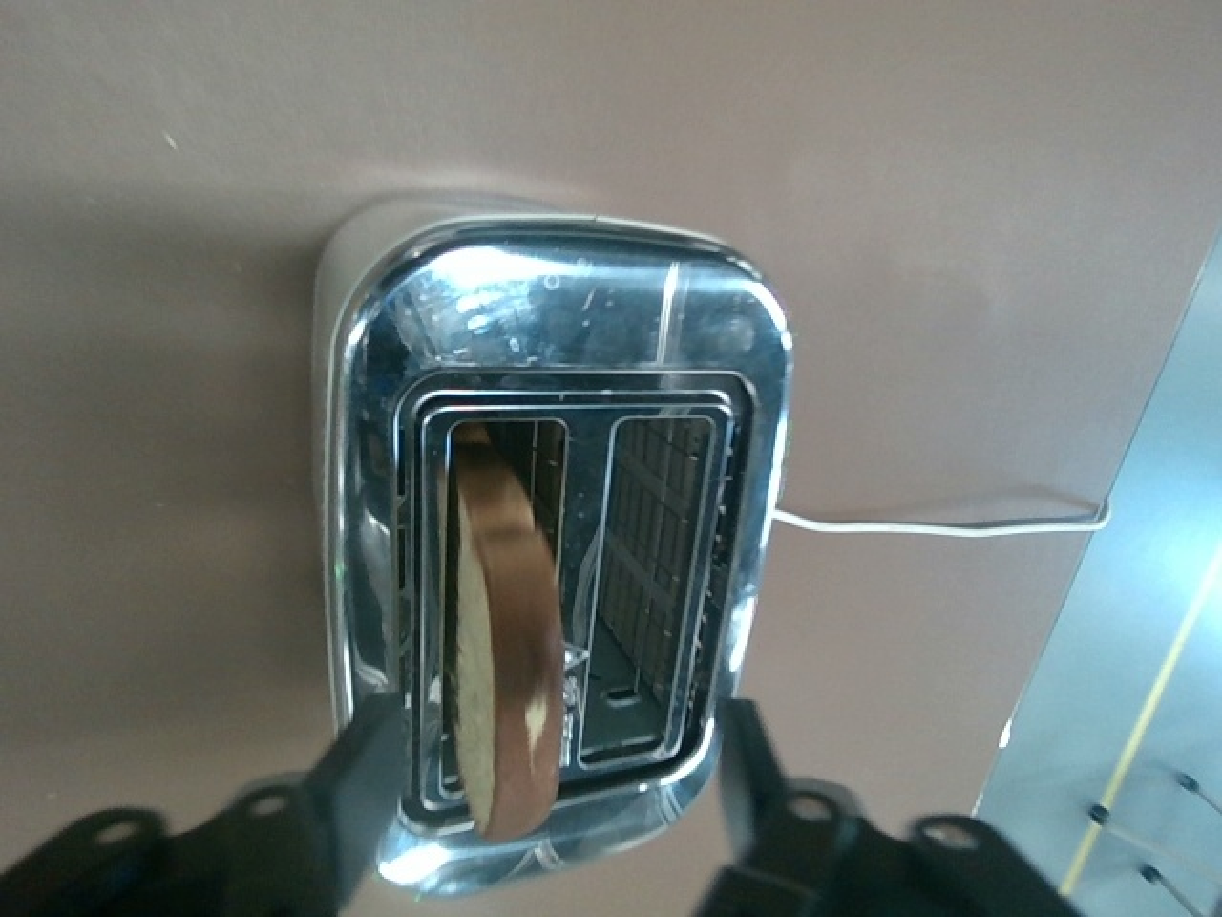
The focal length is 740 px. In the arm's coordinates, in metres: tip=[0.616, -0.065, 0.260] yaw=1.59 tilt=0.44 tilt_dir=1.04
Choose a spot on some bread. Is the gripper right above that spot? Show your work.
Bread: at (505, 650)
Spot straight below the gripper: (551, 700)
Error right in the image ≈ -0.008 m
Error up in the image ≈ 0.010 m
Image right, in the arm's axes = (cos(yaw), sin(yaw)) = (cos(1.59), sin(1.59)) = (-0.019, 1.000)
Image up, in the arm's axes = (-sin(yaw), cos(yaw)) = (-1.000, -0.019)
Move = error right * image right + error up * image up = -0.008 * (-0.019, 1.000) + 0.010 * (-1.000, -0.019) = (-0.010, -0.008) m
Target = tip + move = (0.616, -0.065) + (-0.010, -0.008) = (0.606, -0.073) m
Distance to move = sqrt((-0.010)^2 + (-0.008)^2) = 0.013 m
Lined up (within 0.02 m)? 0.013 < 0.02, so yes
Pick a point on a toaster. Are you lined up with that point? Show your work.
Toaster: at (554, 335)
Spot straight below the gripper: (551, 700)
Error right in the image ≈ 0.026 m
Error up in the image ≈ 0.073 m
Image right, in the arm's axes = (cos(yaw), sin(yaw)) = (cos(1.59), sin(1.59)) = (-0.019, 1.000)
Image up, in the arm's axes = (-sin(yaw), cos(yaw)) = (-1.000, -0.019)
Move = error right * image right + error up * image up = 0.026 * (-0.019, 1.000) + 0.073 * (-1.000, -0.019) = (-0.073, 0.025) m
Target = tip + move = (0.616, -0.065) + (-0.073, 0.025) = (0.543, -0.040) m
Distance to move = sqrt((-0.073)^2 + 0.025^2) = 0.077 m
Lined up (within 0.02 m)? 0.077 >= 0.02, so no
